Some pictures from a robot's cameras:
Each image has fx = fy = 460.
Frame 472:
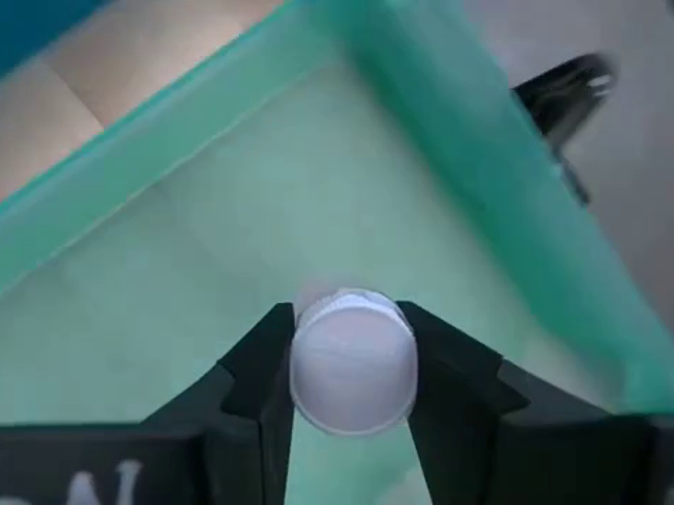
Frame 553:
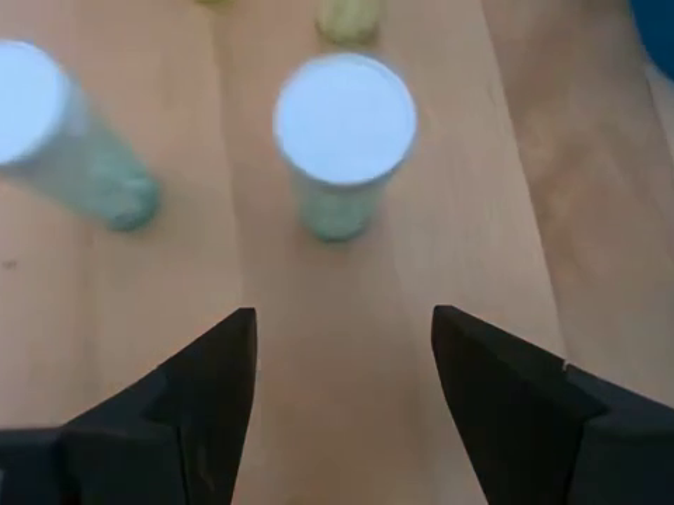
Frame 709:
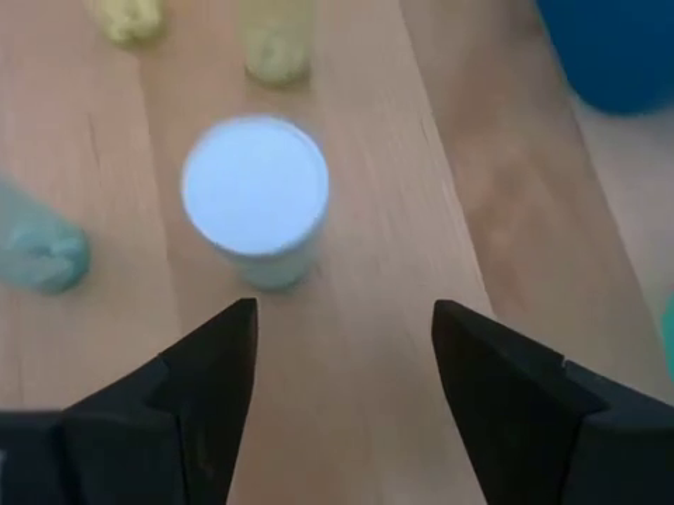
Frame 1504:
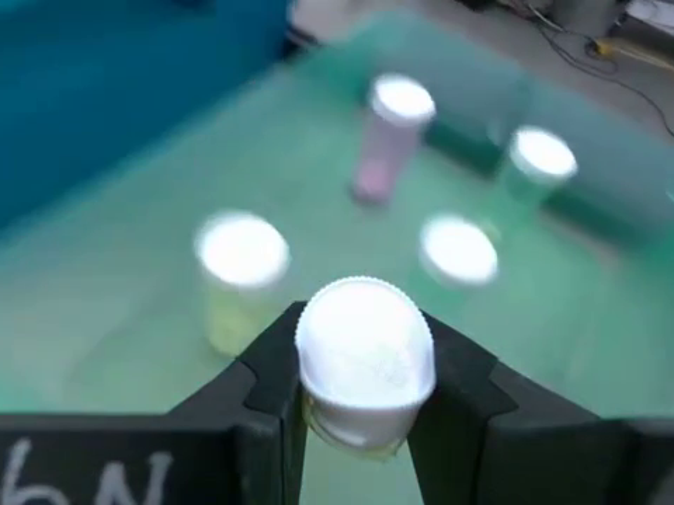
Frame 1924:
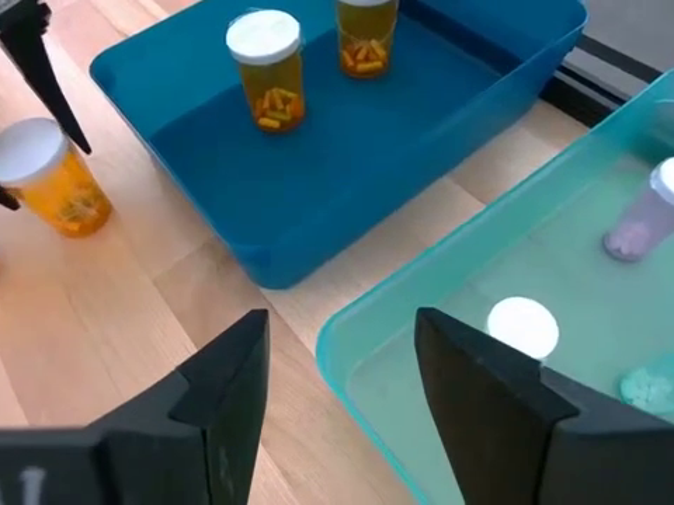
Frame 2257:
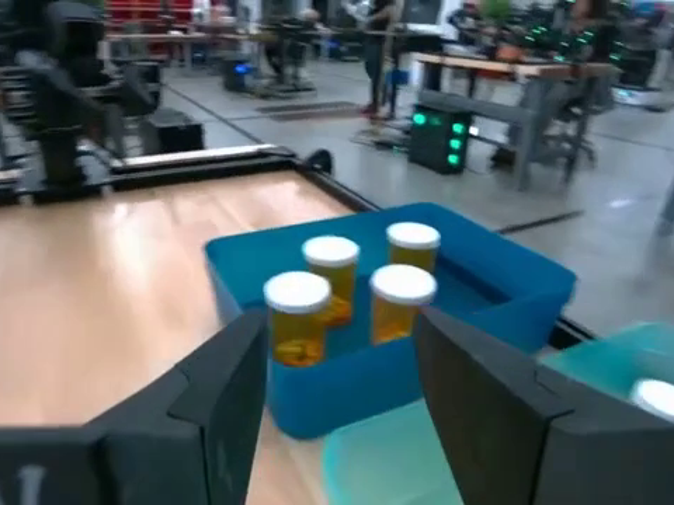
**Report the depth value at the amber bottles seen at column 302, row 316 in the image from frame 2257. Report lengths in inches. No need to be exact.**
It's roughly 12 inches from the lens.

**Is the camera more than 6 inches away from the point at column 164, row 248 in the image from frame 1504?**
Yes

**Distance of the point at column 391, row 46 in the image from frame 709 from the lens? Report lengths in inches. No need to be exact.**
About 6 inches.

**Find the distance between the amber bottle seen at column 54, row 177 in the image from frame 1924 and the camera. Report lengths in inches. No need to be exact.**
Roughly 10 inches.

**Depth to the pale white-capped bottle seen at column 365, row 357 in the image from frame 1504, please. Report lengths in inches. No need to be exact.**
Estimated at 3 inches.

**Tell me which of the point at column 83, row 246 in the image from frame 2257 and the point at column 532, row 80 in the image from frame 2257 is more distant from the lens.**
Probably the point at column 532, row 80 in the image from frame 2257.

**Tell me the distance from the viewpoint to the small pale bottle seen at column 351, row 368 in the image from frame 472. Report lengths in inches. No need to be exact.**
That's 3 inches.

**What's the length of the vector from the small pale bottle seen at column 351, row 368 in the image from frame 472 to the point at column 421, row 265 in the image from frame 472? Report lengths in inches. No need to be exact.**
Roughly 5 inches in a straight line.

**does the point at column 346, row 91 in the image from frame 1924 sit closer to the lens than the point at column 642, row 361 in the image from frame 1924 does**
No

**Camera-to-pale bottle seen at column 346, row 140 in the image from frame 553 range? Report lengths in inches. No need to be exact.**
It's roughly 3 inches from the lens.

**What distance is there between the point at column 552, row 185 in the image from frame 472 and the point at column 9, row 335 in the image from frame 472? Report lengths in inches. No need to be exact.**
Estimated: 8 inches.

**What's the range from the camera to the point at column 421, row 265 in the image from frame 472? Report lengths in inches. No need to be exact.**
Depth: 8 inches.

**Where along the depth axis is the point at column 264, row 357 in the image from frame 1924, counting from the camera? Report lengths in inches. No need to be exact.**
4 inches.

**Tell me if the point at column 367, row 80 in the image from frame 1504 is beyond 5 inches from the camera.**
Yes

